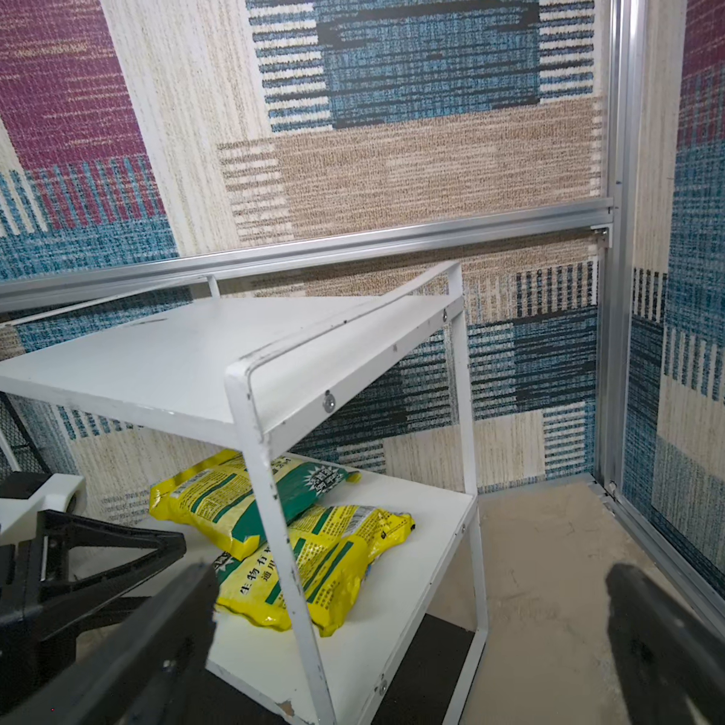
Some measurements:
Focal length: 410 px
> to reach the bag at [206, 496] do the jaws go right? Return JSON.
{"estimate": false}
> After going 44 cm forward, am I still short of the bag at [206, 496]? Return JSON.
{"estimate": false}
